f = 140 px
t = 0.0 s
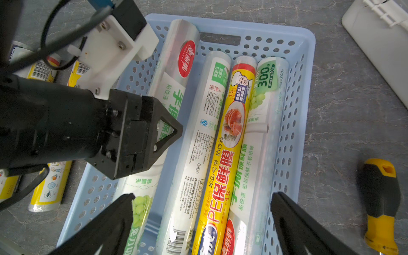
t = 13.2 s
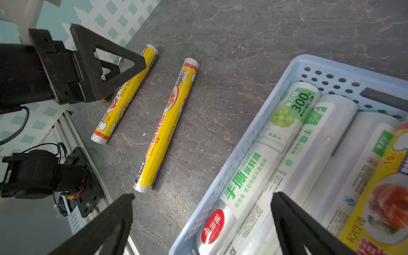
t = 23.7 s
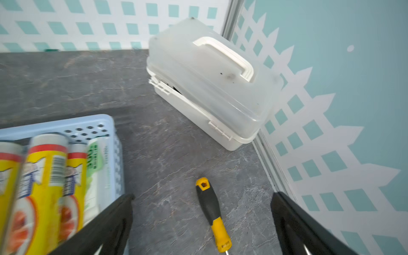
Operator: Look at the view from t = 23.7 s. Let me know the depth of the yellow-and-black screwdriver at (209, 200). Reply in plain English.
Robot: It's 25 centimetres away.
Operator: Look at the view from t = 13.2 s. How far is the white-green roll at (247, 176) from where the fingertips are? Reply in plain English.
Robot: Around 15 centimetres to the white-green roll at (247, 176).
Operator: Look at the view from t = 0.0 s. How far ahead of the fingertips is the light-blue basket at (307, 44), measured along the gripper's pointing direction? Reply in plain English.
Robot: 15 centimetres in the pointing direction.
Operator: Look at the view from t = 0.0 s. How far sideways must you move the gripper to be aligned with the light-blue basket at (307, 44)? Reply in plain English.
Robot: Roughly 14 centimetres right.
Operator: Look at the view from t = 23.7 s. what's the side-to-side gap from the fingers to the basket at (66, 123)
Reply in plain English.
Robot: Just about 21 centimetres left.
